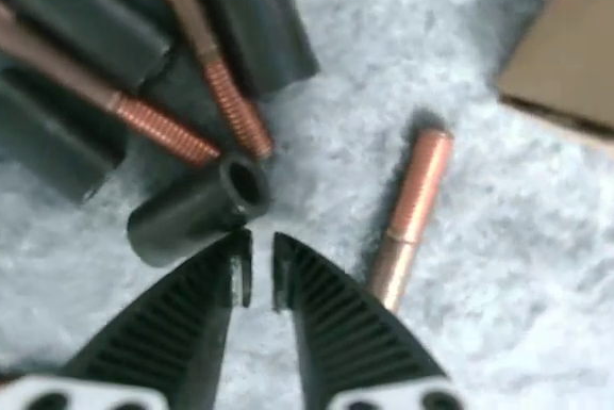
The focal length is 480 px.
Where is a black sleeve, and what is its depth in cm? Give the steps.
Location: (198, 208)
Edge pixels: (131, 244), (263, 172)
Apparent size = √((263 - 131)² + (244 - 172)²) = 150 px
Physical size ≈ 3.7 cm
Distance = focal length × physical size / apparent size = 480 × 3.7 / 150 = 11.8 cm
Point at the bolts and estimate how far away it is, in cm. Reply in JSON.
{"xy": [154, 123], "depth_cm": 11.7}
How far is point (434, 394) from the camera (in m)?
0.074
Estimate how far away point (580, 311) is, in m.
0.137
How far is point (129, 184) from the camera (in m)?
0.128
